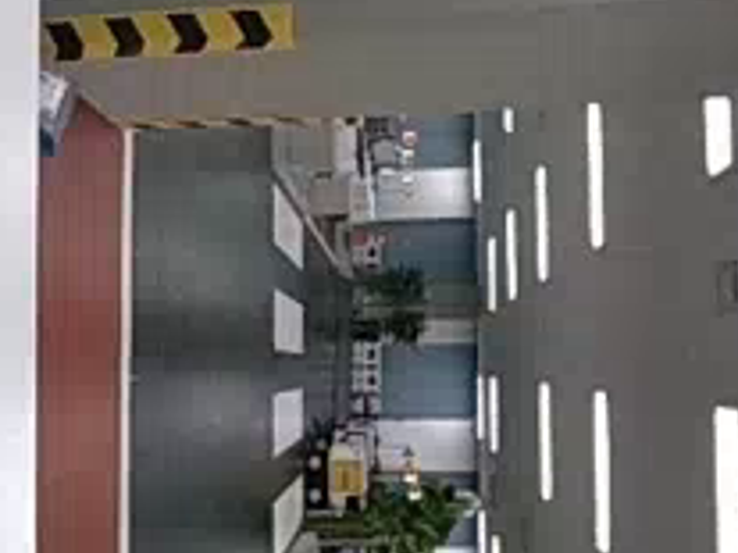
Q1. How far is the spot at pixel (101, 315) from the spot at pixel (408, 551)? Report lengths in feet.
A1. That's roughly 22.0 feet.

Q2. distance from the spot at pixel (586, 429) to the spot at pixel (87, 547)? Report lengths in feet.
A2. It comes to 16.8 feet.

Q3. Which is closest to the camera between the spot at pixel (483, 262) and the spot at pixel (101, 315)?
A3. The spot at pixel (101, 315).

Q4. Is the spot at pixel (265, 276) or the spot at pixel (408, 551) the nearer one?
A4. Going with the spot at pixel (265, 276).

Q5. what depth is the spot at pixel (87, 547) at
Report lengths in feet.
A5. The spot at pixel (87, 547) sits about 9.3 feet away.

